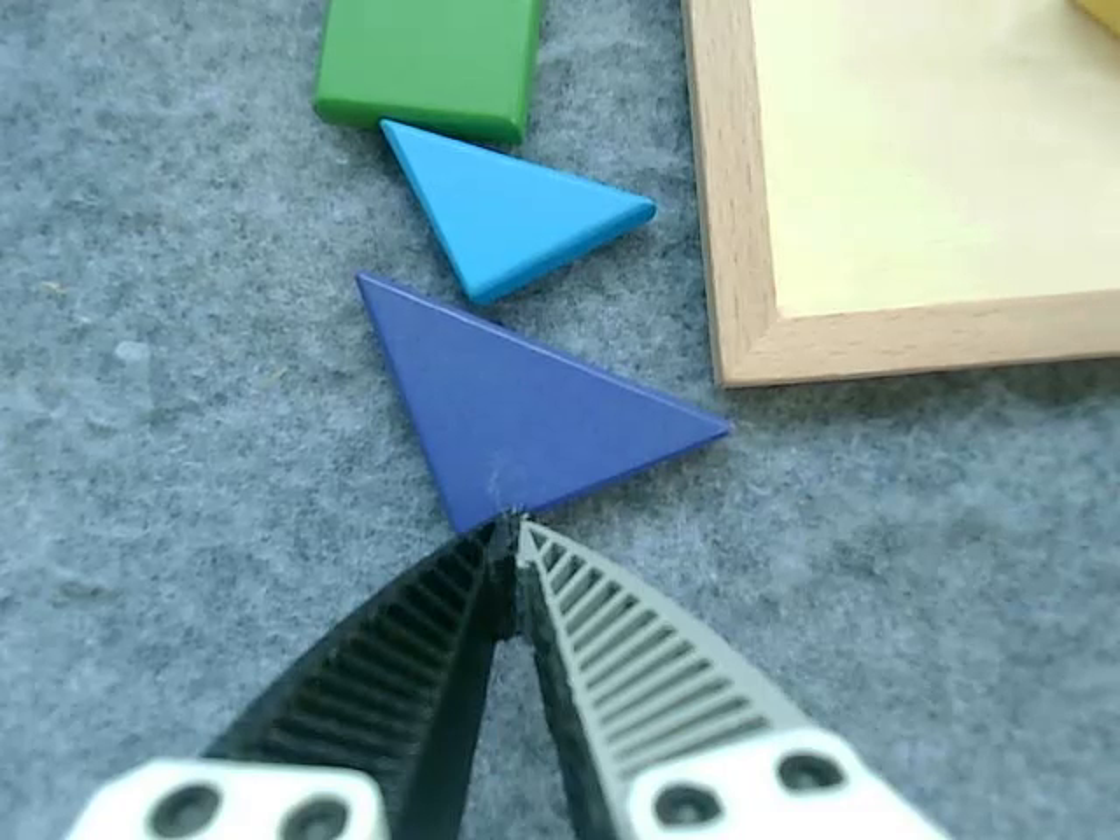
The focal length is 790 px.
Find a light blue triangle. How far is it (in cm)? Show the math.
Position in the image: (510, 217)
Edges: (479, 303), (521, 160)
Apparent size = √((521 − 479)² + (303 − 160)²) = 149 px
True size ≈ 2.4 cm
Depth = focal length × true size ÷ apparent size = 790 × 2.4 ÷ 149 = 12.7 cm
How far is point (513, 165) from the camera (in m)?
0.128
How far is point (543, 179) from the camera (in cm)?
12.8
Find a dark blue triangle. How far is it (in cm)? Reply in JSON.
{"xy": [527, 412], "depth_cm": 12.4}
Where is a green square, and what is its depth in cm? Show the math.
Position in the image: (429, 60)
Edges: (320, 48), (532, 74)
Apparent size = √((532 − 320)² + (74 − 48)²) = 214 px
True size ≈ 3.5 cm
Depth = focal length × true size ÷ apparent size = 790 × 3.5 ÷ 214 = 12.9 cm
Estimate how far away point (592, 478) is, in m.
0.123
